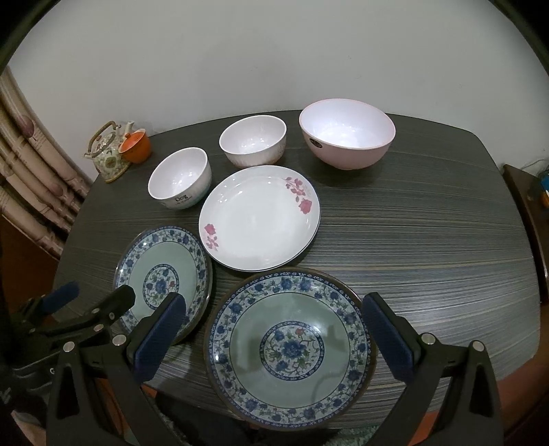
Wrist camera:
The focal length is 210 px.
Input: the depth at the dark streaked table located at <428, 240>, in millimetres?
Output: 246 millimetres
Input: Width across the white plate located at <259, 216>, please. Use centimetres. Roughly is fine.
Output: 17 centimetres
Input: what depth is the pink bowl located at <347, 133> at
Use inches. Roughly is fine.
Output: 13 inches
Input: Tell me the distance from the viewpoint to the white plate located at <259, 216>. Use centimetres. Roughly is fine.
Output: 30 centimetres
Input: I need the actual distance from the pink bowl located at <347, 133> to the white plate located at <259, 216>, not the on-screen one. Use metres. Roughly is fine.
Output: 0.21 metres
